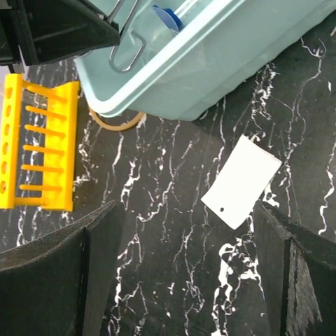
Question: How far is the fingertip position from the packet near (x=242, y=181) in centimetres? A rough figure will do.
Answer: 21 cm

